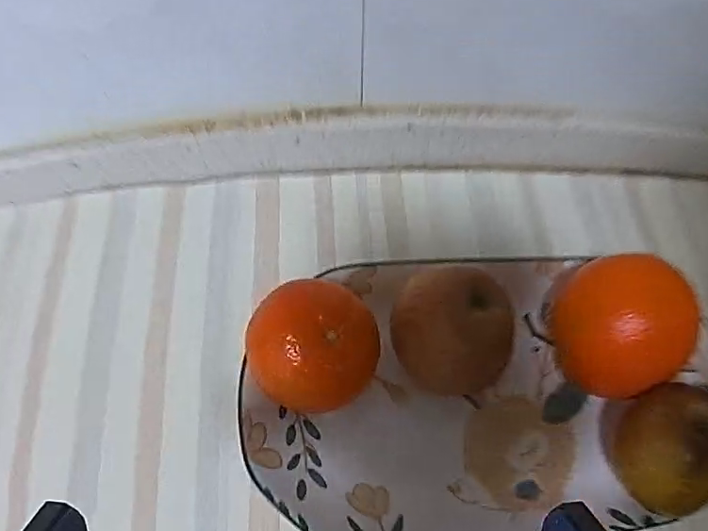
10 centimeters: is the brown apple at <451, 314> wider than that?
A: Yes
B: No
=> B: No
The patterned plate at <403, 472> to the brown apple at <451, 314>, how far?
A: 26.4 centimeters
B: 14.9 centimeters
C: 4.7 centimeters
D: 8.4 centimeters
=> D: 8.4 centimeters
